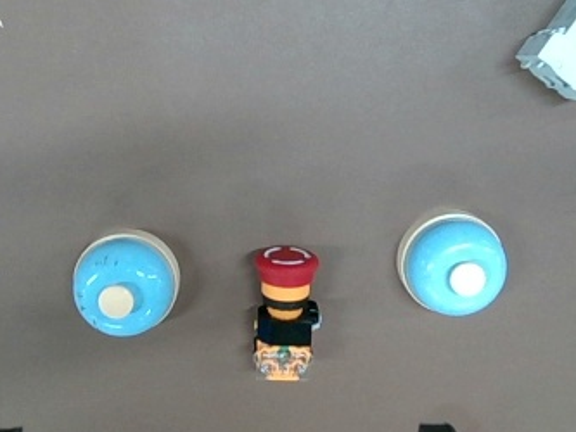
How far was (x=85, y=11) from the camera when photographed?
38.3cm

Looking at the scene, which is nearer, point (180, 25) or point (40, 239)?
point (180, 25)

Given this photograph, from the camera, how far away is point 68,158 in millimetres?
401

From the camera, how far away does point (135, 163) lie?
0.404 metres

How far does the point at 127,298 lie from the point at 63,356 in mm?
86

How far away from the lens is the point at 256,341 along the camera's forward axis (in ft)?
1.361

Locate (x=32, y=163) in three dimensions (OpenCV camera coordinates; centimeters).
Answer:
(-15.6, -3.2, 40.1)

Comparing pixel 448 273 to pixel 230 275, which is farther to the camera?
pixel 230 275

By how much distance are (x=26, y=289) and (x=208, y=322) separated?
117mm

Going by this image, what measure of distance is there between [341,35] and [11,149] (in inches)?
8.27

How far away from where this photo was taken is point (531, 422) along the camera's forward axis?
0.453 metres

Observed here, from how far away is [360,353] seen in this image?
0.438 meters

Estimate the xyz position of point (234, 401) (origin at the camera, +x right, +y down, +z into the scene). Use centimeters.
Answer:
(-3.5, 12.2, 44.1)

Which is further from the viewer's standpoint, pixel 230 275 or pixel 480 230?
pixel 230 275

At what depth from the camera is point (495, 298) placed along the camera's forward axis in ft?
1.322

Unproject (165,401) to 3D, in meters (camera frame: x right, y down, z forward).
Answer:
(-0.081, 0.122, 0.439)

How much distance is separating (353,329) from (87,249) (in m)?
0.175

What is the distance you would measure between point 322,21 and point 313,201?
0.108 meters

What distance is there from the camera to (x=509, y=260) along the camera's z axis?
0.427 m

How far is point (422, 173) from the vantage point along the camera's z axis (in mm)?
413

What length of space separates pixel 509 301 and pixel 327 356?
0.398 feet
